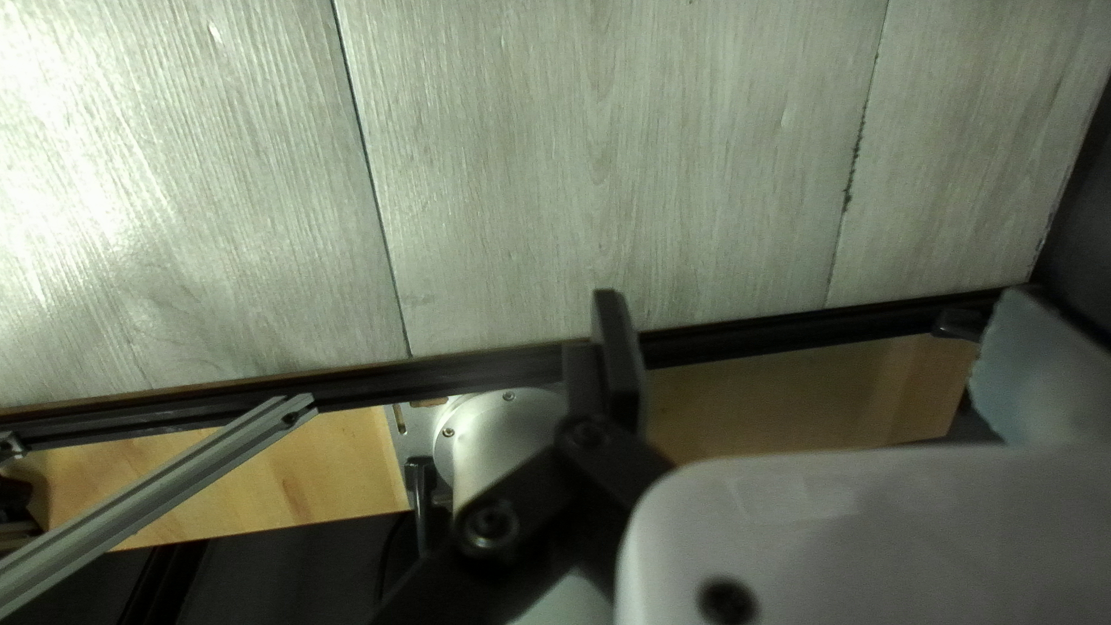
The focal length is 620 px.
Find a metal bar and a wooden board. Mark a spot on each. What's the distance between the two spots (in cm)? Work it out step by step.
Metal bar: at (63, 550), depth ≈ 33.5 cm
Wooden board: at (989, 66), depth ≈ 38.0 cm
Difference in the image plane ≈ 60.0 cm
Depth difference = 38.0 − 33.5 = 4.5 cm
Total distance = √(difference in the image plane² + depth difference²) = √(60.0² + 4.5²) = 60.2 cm
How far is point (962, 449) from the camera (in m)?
0.084
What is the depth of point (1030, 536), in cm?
7.2
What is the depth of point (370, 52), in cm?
33.4
